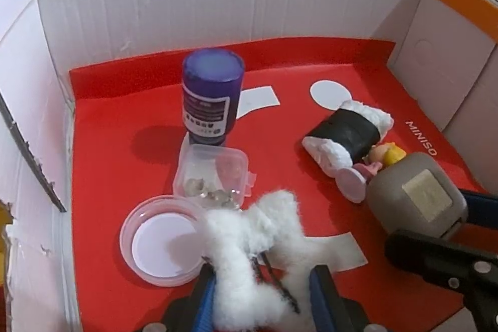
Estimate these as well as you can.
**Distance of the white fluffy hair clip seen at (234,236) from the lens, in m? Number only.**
0.115

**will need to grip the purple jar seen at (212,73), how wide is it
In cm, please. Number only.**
2.4

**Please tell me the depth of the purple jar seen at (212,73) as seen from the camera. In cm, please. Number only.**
11.9

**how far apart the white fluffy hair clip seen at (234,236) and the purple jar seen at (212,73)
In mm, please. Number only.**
67

